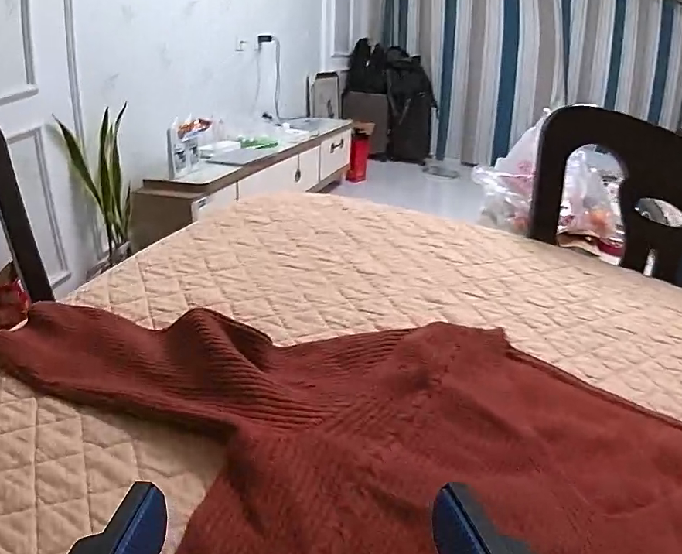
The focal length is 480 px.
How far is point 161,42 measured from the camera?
1.71 m

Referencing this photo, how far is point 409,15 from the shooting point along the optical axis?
3674 millimetres

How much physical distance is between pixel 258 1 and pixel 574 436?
268.8 cm

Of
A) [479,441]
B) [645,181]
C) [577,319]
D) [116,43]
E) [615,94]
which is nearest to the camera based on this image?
[479,441]

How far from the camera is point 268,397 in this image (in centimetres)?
23.8

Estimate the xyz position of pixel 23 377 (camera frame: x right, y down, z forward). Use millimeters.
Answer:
(-206, 57, 255)

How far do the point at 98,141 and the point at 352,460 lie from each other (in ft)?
5.46

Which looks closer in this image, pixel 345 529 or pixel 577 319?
pixel 345 529

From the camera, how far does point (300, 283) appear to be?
391mm

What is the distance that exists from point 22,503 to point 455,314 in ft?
1.05

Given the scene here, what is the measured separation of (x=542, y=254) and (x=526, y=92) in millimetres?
3764

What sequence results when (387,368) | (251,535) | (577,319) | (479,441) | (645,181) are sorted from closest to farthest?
(251,535) → (479,441) → (387,368) → (577,319) → (645,181)

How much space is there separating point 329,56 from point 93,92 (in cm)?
228.0

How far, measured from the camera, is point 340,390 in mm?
260

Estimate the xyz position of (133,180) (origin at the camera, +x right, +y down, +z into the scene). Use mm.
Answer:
(-786, -401, 1704)

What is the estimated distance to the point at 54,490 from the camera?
0.617 feet

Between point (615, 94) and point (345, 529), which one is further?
point (615, 94)

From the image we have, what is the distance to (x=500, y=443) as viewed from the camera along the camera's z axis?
9.15 inches

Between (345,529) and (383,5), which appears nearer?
(345,529)

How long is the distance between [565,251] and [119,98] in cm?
164.0

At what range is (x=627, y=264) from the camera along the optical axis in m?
0.58

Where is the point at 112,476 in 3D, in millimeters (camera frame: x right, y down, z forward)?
(-114, 96, 202)

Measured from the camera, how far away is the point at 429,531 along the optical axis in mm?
180
